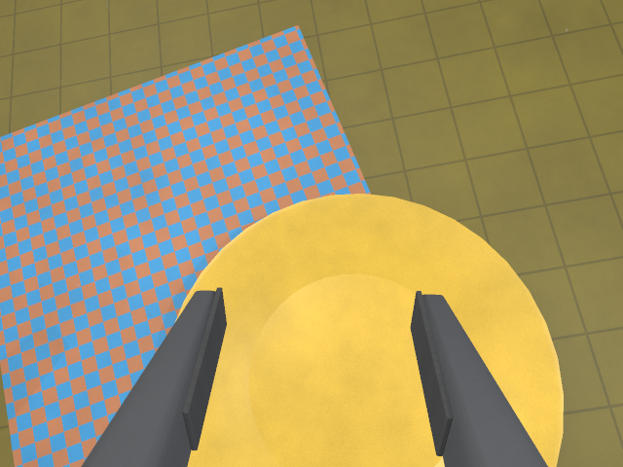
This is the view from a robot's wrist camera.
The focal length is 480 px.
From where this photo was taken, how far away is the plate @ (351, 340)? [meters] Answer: Somewhere near 0.281 meters.
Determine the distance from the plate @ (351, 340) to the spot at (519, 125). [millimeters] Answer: Roughly 176 millimeters.
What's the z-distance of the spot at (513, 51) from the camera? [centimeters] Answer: Maybe 33.1 centimeters.
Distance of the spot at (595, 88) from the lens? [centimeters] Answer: The depth is 31.6 centimeters.
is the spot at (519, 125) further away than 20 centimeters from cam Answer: yes
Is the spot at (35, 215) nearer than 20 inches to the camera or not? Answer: yes
